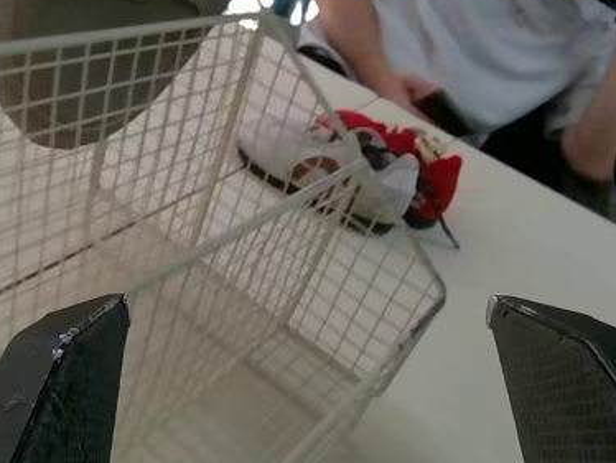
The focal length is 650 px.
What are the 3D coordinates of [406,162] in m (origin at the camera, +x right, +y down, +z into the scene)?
(0.077, -0.055, 0.533)

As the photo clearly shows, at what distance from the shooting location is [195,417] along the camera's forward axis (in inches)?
13.01

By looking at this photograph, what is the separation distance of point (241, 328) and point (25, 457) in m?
0.334

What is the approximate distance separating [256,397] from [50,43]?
0.716ft

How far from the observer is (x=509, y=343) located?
3.90 inches

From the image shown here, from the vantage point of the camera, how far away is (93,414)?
77 millimetres

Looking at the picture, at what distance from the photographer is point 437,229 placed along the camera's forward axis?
595 mm

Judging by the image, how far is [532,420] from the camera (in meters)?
0.091

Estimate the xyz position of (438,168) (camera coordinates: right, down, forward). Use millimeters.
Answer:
(109, -52, 562)

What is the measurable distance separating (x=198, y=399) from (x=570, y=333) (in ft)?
0.938

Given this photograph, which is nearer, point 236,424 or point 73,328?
point 73,328

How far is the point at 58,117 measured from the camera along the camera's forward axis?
253 mm

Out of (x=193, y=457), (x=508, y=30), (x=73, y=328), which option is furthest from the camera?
(x=508, y=30)

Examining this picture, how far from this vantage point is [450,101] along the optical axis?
39.56 inches

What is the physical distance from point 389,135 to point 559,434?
1.674 ft

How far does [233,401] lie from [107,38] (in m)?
0.202

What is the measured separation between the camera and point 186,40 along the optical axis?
26.6 centimetres

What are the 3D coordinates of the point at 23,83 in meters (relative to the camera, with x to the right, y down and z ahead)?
(-0.103, -0.054, 0.230)

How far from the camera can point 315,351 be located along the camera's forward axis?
402 millimetres

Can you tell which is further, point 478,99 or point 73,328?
point 478,99

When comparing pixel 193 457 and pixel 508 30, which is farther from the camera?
pixel 508 30

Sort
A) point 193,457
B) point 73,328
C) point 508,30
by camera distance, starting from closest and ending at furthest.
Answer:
point 73,328
point 193,457
point 508,30

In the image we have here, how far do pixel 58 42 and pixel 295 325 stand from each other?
0.805 ft
